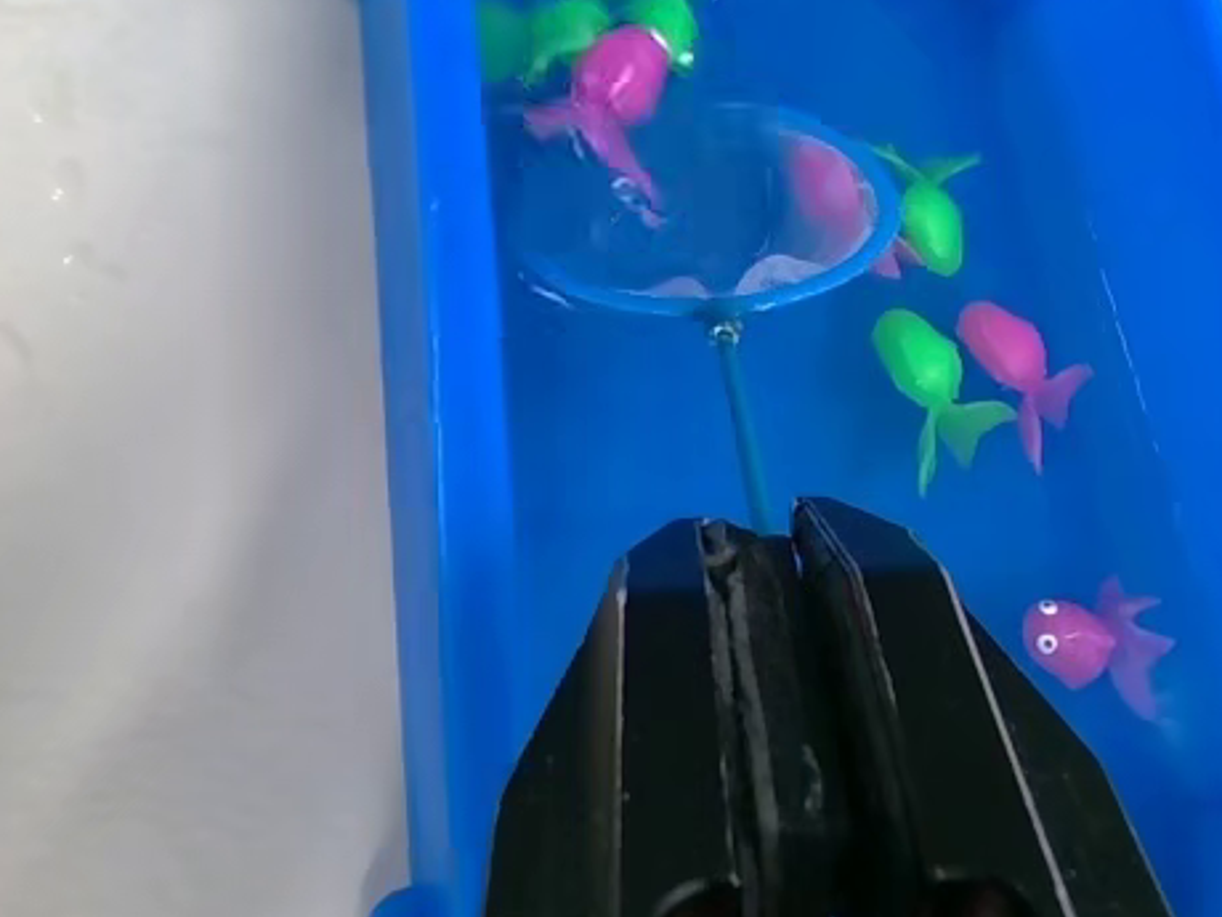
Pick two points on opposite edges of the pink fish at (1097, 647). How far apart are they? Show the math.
Real span ~ 2.4 cm
Edges: (1082, 687), (1122, 588)
Span in pixels = sqrt((1122 - 1082)**2 + (687 - 588)**2) = 107 px
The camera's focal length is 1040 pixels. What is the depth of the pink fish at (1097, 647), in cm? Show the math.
Distance = focal length * real span / span in pixels = 1040 * 2.4 / 107 = 23.3 cm
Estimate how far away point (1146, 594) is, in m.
0.23
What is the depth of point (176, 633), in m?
0.16
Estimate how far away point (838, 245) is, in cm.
22.4
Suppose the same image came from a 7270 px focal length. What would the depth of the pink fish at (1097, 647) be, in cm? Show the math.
Distance = focal length * real span / span in pixels = 7270 * 2.4 / 107 = 163.1 cm
